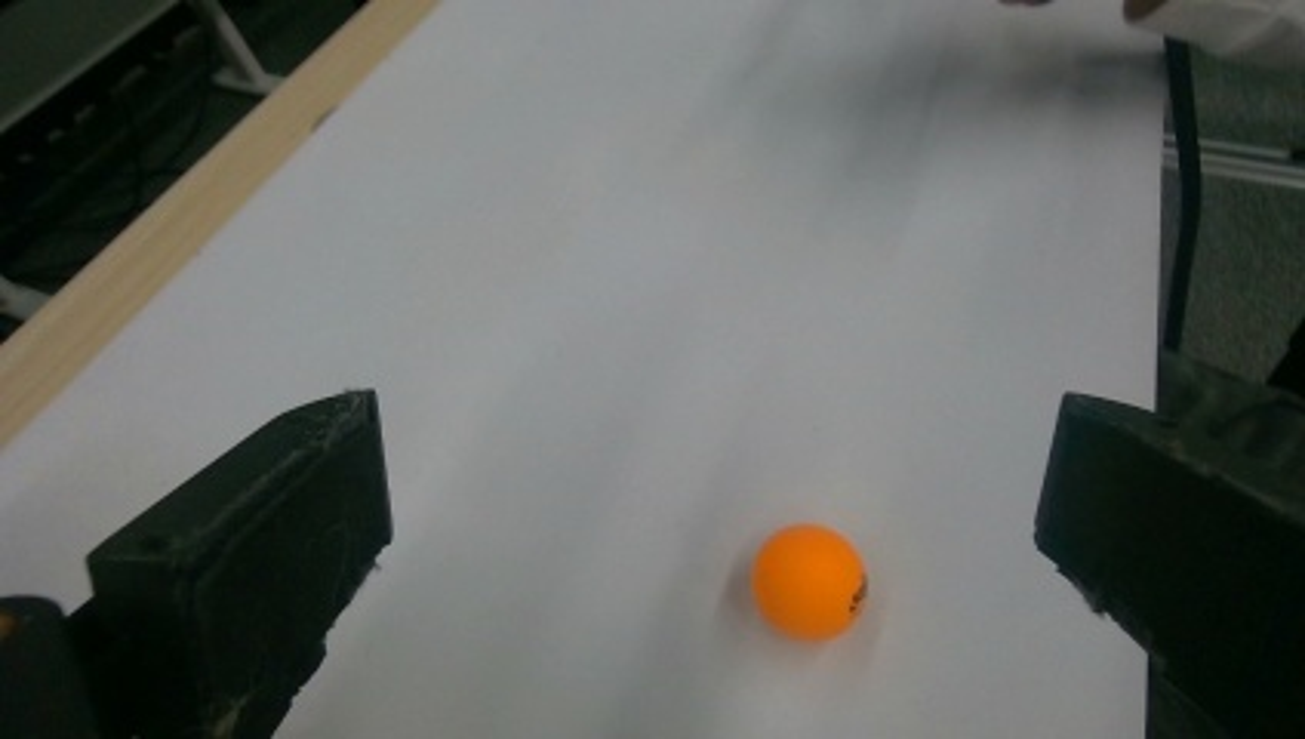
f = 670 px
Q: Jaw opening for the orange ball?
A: 4 cm.
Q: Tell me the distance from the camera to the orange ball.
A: 23 cm.
